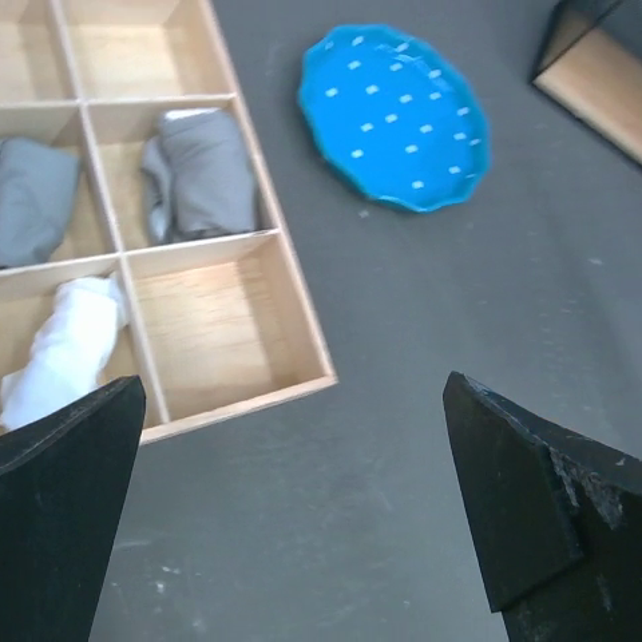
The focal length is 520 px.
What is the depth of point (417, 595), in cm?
37.5
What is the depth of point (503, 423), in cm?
10.6
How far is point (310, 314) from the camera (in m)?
0.355
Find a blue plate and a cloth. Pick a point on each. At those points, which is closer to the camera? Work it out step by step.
Blue plate: at (395, 117), depth ~ 49.3 cm
Cloth: at (20, 190), depth ~ 32.3 cm
Depths: 32.3 < 49.3
Answer: cloth
